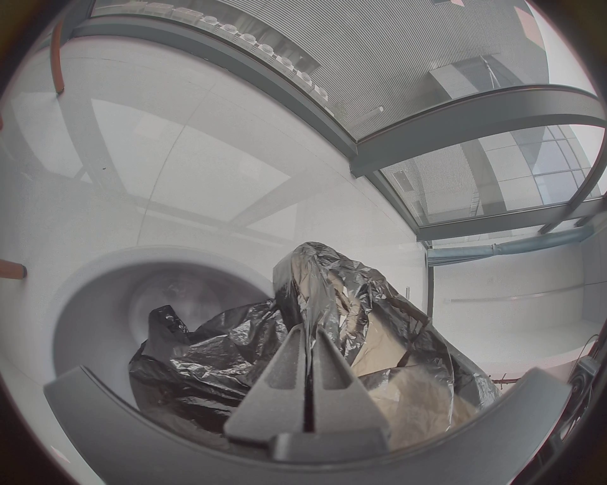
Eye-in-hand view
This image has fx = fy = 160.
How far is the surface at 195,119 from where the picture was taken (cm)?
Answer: roughly 28.2 centimetres
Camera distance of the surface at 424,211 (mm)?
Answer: roughly 1257 millimetres
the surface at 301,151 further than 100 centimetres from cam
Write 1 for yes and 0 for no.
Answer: 0
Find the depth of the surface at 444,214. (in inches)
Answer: roughly 48.7 inches
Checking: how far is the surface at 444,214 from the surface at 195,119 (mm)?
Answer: roughly 1841 millimetres
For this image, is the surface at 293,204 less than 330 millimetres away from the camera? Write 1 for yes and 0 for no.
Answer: 0
